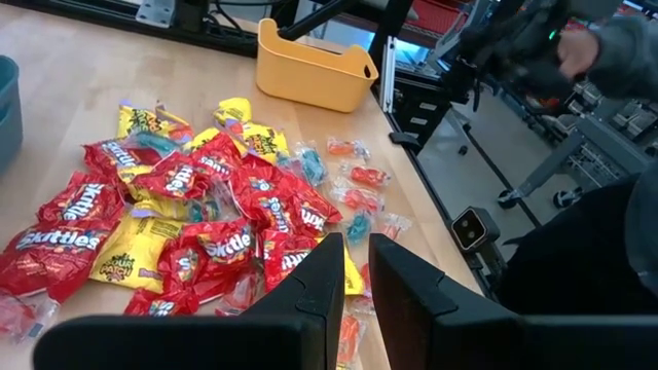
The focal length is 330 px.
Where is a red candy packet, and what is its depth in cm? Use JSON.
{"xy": [89, 200], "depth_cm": 29.5}
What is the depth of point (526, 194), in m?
2.047
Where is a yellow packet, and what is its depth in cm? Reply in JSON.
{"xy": [126, 261], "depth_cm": 27.7}
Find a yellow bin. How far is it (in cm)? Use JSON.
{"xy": [312, 76], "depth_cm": 53.5}
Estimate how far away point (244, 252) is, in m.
0.294
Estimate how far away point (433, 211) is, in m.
0.486
